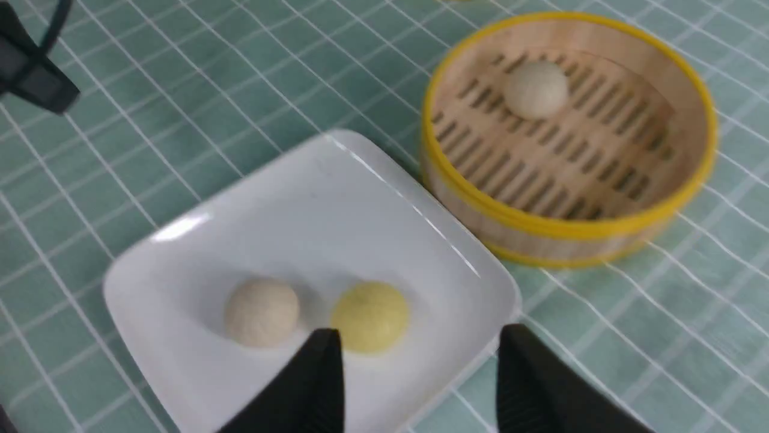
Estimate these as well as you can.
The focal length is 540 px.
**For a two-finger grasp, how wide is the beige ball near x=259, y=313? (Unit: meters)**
0.050 m

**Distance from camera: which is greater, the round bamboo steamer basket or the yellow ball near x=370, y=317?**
The round bamboo steamer basket

